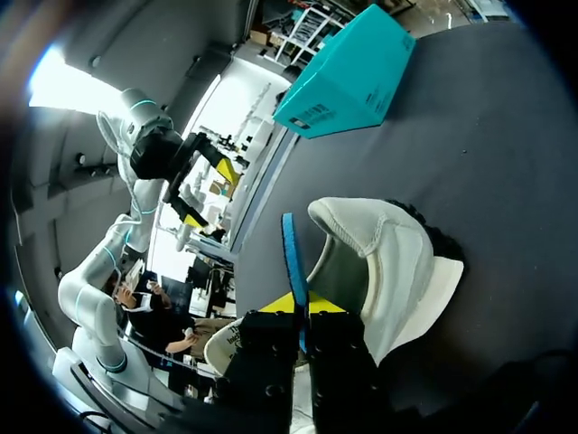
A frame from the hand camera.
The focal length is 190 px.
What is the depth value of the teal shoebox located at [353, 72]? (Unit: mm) 223 millimetres
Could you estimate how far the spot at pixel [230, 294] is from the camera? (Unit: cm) 417.9 centimetres
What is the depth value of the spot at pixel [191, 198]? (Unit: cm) 134.2 centimetres
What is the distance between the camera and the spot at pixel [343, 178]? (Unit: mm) 322 millimetres
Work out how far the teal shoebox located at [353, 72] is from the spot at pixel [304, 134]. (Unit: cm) 33.3 centimetres
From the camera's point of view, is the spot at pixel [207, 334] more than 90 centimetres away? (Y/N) Y
